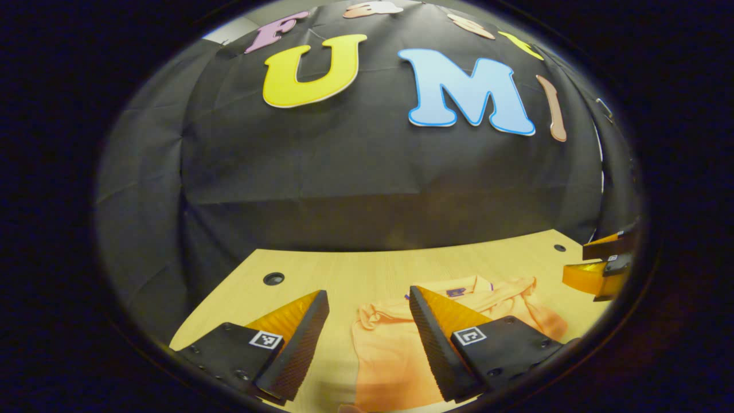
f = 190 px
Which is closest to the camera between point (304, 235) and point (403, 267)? point (403, 267)
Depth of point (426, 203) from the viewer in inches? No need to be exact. approx. 18 in
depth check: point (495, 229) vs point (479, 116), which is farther point (495, 229)
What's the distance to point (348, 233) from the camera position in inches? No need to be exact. approx. 20 in
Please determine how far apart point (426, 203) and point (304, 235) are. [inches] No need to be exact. approx. 14 in
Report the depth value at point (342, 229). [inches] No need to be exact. approx. 20 in
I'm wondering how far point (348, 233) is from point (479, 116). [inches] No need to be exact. approx. 21 in
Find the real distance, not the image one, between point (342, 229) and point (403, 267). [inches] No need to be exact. approx. 8 in
